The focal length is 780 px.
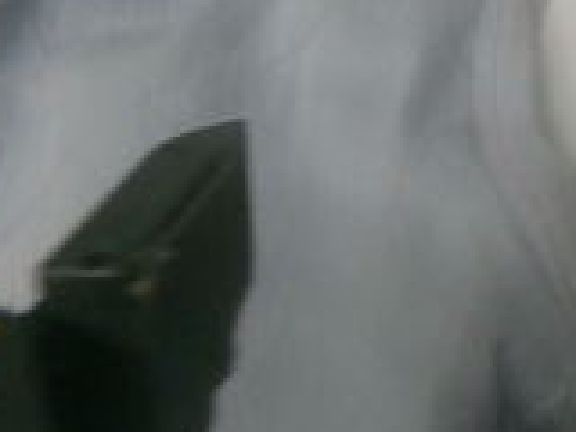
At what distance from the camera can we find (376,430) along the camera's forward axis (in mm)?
151

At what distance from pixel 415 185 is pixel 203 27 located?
3.34 inches

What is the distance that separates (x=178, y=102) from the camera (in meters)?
0.215

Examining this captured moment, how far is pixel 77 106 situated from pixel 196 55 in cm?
3.5

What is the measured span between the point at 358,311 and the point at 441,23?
7.9 centimetres

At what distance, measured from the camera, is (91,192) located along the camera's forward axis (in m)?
0.208

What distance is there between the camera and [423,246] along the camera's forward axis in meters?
0.170

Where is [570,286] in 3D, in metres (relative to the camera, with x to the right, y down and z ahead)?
(0.058, 0.015, 0.155)

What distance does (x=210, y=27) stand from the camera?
0.735 feet

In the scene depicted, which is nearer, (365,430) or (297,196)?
(365,430)

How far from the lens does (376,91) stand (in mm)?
194

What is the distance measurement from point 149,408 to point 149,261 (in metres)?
0.013

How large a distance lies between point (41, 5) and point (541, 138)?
162 millimetres

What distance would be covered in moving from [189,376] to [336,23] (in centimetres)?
14.4

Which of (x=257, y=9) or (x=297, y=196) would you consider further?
(x=257, y=9)

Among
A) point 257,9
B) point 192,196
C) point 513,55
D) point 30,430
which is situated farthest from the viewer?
point 257,9

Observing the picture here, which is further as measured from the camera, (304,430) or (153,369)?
(304,430)

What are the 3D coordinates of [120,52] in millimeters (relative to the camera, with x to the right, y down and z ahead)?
(-47, -47, 231)

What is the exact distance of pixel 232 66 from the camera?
21.5 cm

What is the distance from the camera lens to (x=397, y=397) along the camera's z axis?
15.4cm

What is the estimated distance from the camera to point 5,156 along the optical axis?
22.7 cm

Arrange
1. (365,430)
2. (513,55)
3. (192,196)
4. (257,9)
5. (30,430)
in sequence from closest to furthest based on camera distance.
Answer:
(30,430)
(192,196)
(365,430)
(513,55)
(257,9)

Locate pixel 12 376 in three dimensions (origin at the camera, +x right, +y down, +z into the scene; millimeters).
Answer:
(-21, 12, 67)
